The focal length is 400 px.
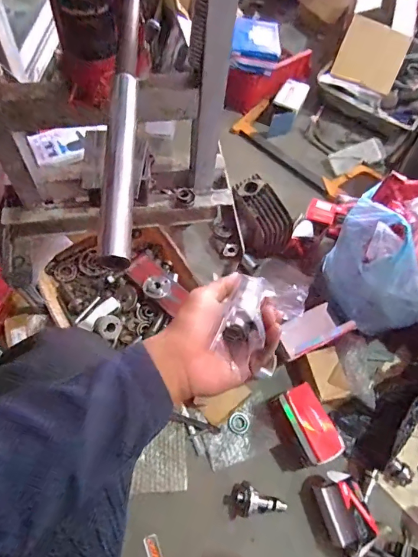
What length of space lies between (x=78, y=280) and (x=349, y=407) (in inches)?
23.95

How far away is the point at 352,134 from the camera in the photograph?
3.580 ft

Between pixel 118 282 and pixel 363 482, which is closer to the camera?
pixel 363 482

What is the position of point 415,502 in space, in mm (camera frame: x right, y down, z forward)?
(376, 410, 729)

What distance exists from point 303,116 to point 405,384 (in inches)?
31.37

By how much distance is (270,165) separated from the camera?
1.062 metres

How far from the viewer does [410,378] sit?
0.727 meters

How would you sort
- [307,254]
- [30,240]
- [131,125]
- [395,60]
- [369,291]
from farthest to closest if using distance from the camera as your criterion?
[395,60]
[307,254]
[30,240]
[369,291]
[131,125]

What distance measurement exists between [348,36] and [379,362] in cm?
81.4

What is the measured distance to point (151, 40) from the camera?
1046mm

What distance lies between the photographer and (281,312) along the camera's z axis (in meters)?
0.778

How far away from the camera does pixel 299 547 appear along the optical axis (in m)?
0.666

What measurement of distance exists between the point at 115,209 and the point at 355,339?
1.971 ft

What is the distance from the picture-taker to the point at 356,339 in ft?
2.502

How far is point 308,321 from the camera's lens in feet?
2.495

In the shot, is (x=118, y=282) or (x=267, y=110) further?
(x=267, y=110)

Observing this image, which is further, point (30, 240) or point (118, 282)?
point (118, 282)

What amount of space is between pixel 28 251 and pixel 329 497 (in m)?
0.678

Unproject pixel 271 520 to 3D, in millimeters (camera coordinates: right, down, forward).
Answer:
(107, 418, 678)

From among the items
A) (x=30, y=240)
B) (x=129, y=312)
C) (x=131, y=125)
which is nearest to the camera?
(x=131, y=125)

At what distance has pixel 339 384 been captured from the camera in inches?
28.86

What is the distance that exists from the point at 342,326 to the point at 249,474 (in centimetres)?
31.1

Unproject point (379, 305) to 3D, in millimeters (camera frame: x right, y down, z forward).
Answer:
(275, 44, 652)
